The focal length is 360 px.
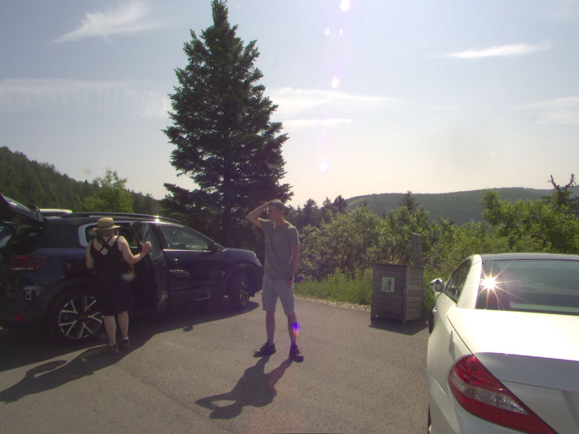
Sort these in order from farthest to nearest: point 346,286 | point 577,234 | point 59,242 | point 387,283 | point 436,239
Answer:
1. point 436,239
2. point 577,234
3. point 346,286
4. point 387,283
5. point 59,242

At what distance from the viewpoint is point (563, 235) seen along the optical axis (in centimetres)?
1359

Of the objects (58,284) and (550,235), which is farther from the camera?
(550,235)

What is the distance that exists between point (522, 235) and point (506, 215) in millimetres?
998

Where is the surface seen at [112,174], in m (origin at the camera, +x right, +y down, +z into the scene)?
(-9.68, -2.24, 19.96)

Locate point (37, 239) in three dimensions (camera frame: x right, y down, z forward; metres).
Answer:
(-3.17, 0.28, 4.64)

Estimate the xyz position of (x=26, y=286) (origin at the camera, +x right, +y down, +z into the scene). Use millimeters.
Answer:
(-3079, 789, 4304)

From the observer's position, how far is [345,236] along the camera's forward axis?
21174 mm

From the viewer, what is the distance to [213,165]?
1629 centimetres

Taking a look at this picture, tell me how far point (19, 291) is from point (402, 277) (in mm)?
5229

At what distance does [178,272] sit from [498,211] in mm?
14491

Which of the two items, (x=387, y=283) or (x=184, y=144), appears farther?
(x=184, y=144)

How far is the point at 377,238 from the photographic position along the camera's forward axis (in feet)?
68.6

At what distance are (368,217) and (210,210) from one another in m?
9.31

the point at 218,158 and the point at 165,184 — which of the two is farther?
the point at 165,184

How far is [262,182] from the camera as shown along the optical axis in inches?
592

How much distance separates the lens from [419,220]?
2084 cm

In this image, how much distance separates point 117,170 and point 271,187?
960cm

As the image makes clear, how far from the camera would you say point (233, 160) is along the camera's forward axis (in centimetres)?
1490

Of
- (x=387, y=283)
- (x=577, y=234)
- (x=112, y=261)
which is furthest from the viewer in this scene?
(x=577, y=234)

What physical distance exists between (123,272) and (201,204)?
37.3 feet

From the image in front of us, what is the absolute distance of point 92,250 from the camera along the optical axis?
13.9 feet

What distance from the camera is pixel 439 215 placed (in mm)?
21324
